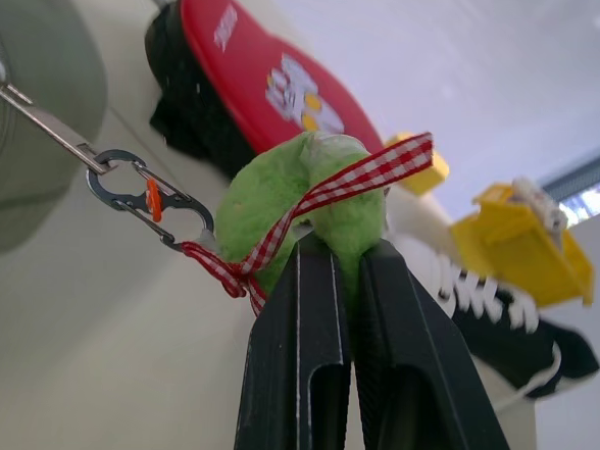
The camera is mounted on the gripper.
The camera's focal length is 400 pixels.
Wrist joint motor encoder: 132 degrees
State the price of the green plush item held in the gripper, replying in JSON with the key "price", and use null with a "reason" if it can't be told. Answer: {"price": null, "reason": "The photo doesn't show what it cost."}
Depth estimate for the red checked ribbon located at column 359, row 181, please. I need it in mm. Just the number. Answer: 77
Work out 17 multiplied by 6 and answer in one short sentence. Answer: 17 multiplied by 6 is 102.
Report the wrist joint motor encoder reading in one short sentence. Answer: The wrist joint motor encoder reads 132 degrees.
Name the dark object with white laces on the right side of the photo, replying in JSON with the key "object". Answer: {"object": "shoe"}
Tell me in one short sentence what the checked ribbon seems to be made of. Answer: It seems to be made of woven fabric.
